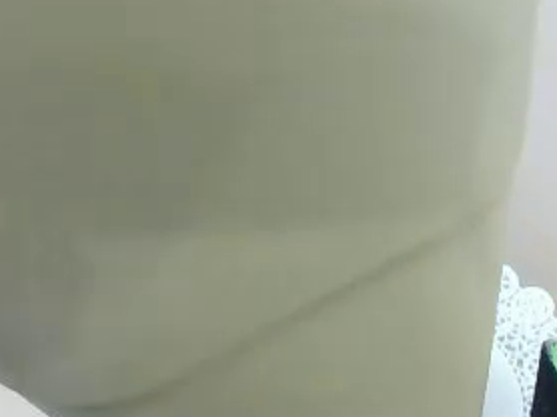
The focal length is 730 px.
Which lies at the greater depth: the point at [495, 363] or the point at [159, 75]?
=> the point at [495, 363]
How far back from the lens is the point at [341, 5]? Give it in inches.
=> ~2.2 inches
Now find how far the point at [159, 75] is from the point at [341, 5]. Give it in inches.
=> ~0.6 inches
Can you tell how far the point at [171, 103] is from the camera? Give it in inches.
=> ~2.3 inches
